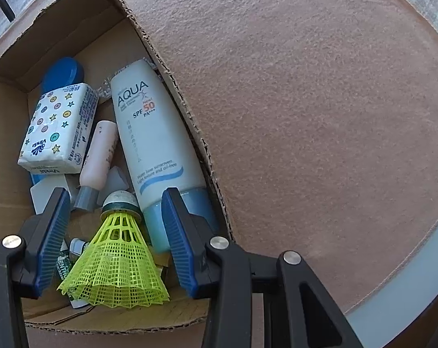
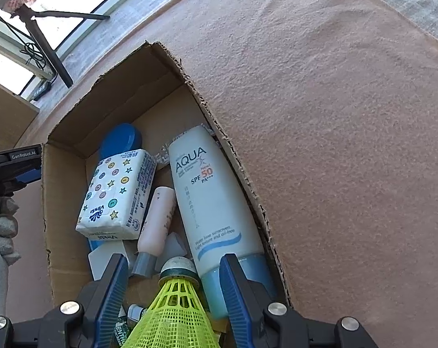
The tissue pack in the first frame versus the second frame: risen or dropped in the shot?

risen

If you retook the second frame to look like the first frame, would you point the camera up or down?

down

